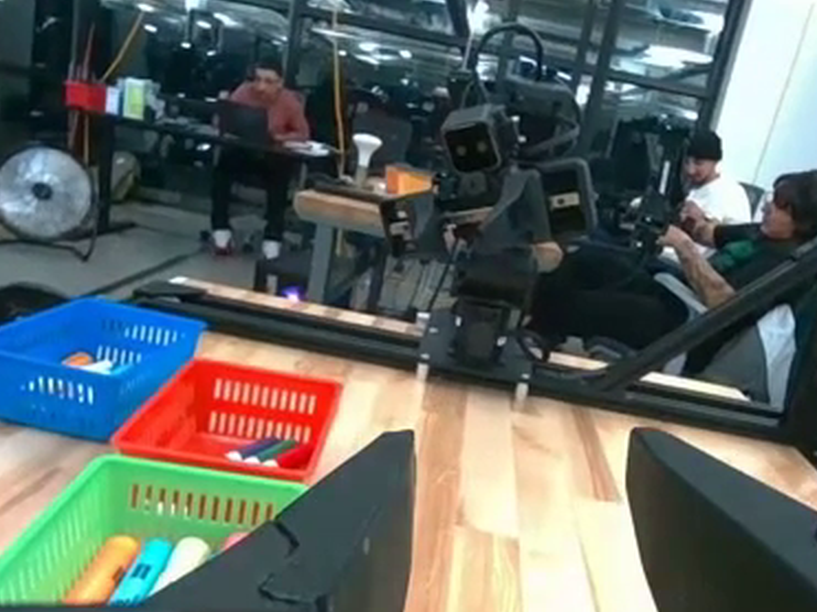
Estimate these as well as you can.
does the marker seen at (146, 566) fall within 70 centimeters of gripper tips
Yes
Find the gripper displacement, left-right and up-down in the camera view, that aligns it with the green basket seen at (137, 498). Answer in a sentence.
In the wrist camera view, aligning the jaws with the green basket seen at (137, 498) takes a move of 18.2 centimeters to the left and 15.0 centimeters down.
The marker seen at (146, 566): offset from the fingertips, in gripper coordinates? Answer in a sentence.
The TCP reaches the marker seen at (146, 566) after a tool-frame translation of 16.7 centimeters to the left, 16.9 centimeters down and 19.5 centimeters forward.
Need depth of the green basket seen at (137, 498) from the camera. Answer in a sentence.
The camera depth at the green basket seen at (137, 498) is 37.4 centimeters.
